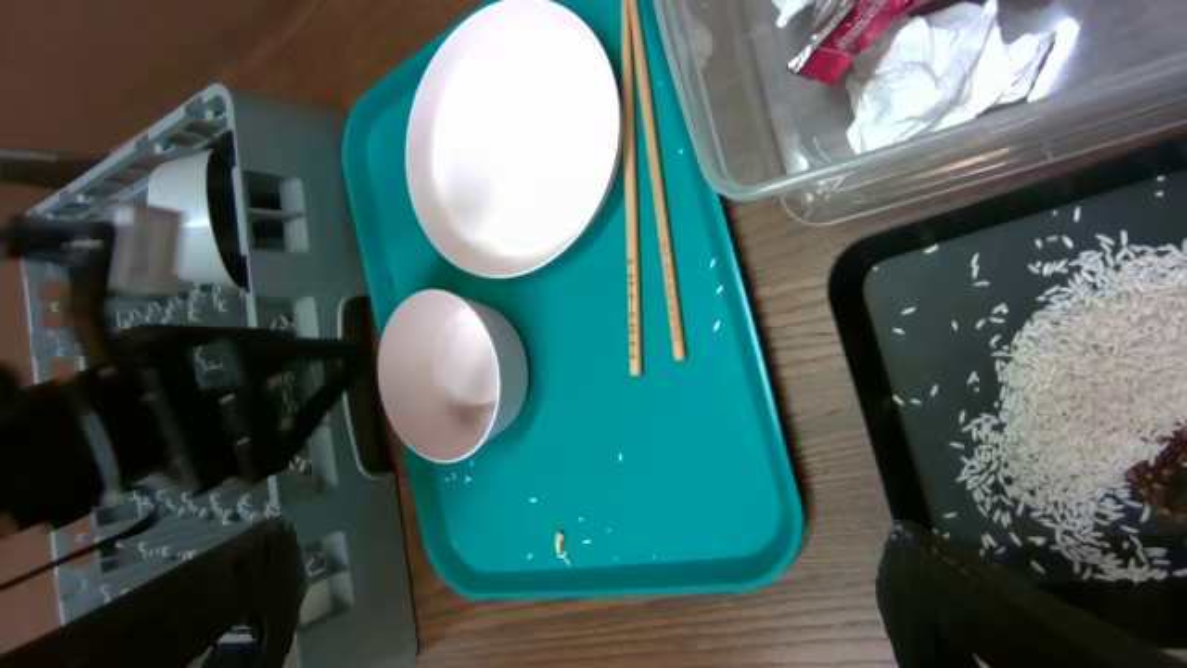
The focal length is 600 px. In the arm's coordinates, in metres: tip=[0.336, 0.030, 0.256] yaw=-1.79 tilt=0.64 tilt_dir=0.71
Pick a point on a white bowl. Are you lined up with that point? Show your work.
White bowl: at (516, 114)
Where the gripper would land if lowered vertically: (845, 372)
Offset right in the image ~ -0.219 m
Offset up in the image ~ 0.167 m
Image right, in the arm's axes = (cos(yaw), sin(yaw)) = (cos(-1.79), sin(-1.79)) = (-0.217, -0.976)
Image up, in the arm's axes = (-sin(yaw), cos(yaw)) = (0.976, -0.217)
Move = offset right * image right + offset up * image up = -0.219 * (-0.217, -0.976) + 0.167 * (0.976, -0.217) = (0.211, 0.178) m
New position = tip + move = (0.336, 0.030) + (0.211, 0.178) = (0.547, 0.208) m
Distance to move = sqrt(0.211**2 + 0.178**2) = 0.276 m
Lined up (within 0.02 m)? 0.276 >= 0.02, so no
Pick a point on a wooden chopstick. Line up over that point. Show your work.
Wooden chopstick: at (664, 247)
Where the gripper would land if lowered vertically: (845, 372)
Offset right in the image ~ -0.105 m
Offset up in the image ~ 0.070 m
Image right, in the arm's axes = (cos(yaw), sin(yaw)) = (cos(-1.79), sin(-1.79)) = (-0.217, -0.976)
Image up, in the arm's axes = (-sin(yaw), cos(yaw)) = (0.976, -0.217)
Move = offset right * image right + offset up * image up = -0.105 * (-0.217, -0.976) + 0.070 * (0.976, -0.217) = (0.091, 0.087) m
New position = tip + move = (0.336, 0.030) + (0.091, 0.087) = (0.427, 0.117) m
Distance to move = sqrt(0.091**2 + 0.087**2) = 0.126 m
Lined up already (within 0.02 m)? 0.126 >= 0.02, so no
